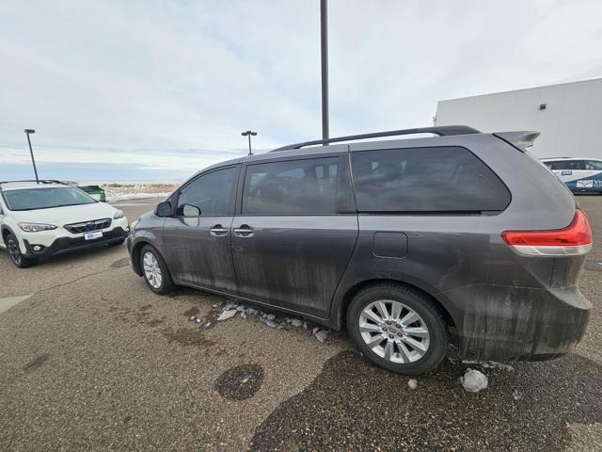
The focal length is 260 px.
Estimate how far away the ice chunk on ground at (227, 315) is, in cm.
301.2
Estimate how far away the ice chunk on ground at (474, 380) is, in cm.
188.7
